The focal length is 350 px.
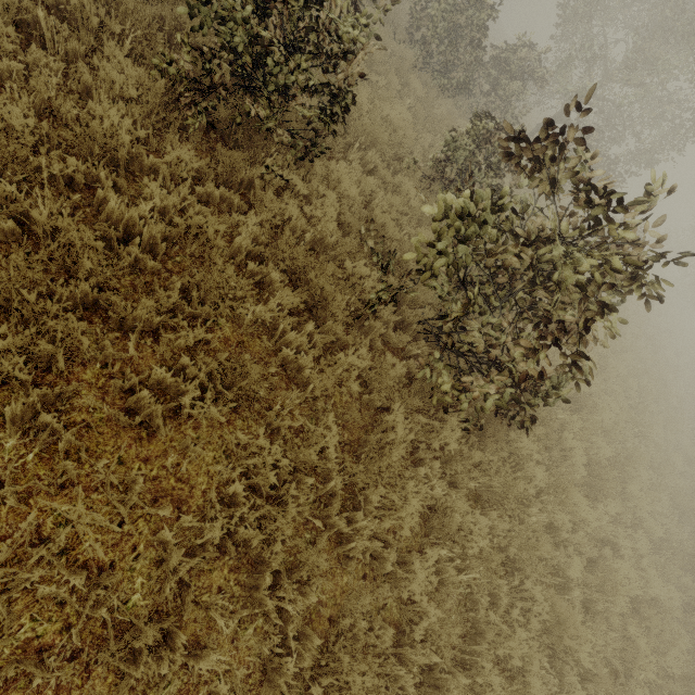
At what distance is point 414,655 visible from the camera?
10.6 ft

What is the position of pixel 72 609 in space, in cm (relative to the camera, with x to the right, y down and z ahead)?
(-183, 174, 231)

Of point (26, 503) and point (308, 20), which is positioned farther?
point (308, 20)

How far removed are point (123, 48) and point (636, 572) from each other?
461 inches

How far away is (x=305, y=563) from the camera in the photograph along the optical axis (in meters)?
3.31

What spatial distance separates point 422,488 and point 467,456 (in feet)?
2.88

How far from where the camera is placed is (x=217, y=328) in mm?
3773

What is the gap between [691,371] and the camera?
72.8 ft

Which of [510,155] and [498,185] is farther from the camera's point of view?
[498,185]

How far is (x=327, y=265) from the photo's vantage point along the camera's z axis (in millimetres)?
4258

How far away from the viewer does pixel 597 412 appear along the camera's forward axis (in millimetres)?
8844

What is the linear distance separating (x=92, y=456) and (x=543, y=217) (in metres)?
5.75

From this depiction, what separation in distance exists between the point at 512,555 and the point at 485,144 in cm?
734

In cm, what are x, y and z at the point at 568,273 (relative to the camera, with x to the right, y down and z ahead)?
(212, -71, 333)

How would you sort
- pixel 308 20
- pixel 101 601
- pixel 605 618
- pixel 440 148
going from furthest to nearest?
pixel 440 148
pixel 605 618
pixel 308 20
pixel 101 601

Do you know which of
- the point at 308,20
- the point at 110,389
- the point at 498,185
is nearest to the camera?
the point at 110,389

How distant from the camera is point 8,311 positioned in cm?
273

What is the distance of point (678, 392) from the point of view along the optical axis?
51.2 ft

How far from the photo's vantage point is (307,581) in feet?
10.8

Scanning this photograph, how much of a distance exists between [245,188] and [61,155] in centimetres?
200

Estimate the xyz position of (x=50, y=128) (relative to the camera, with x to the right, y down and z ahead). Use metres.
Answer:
(-3.01, -2.22, 3.53)
